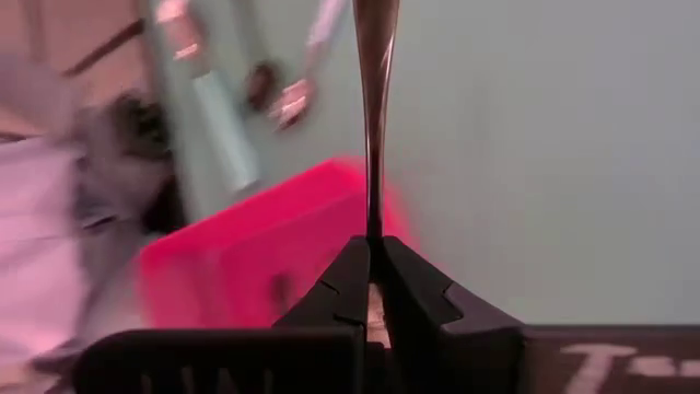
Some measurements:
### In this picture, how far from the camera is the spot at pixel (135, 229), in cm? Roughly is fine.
34

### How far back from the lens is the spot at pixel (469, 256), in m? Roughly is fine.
0.22

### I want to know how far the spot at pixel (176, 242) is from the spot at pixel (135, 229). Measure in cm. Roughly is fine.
12

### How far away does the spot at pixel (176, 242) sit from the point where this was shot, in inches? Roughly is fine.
10

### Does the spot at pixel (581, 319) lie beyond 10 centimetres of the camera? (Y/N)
Y.

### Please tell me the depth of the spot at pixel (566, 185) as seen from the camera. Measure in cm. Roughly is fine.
20

